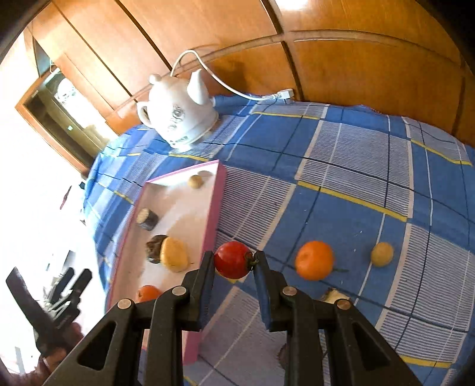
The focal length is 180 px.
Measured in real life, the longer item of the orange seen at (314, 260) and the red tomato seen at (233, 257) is the orange.
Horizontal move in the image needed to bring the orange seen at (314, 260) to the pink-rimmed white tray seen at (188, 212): left.
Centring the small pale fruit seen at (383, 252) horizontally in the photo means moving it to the left.
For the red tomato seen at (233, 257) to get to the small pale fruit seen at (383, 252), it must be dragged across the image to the right.
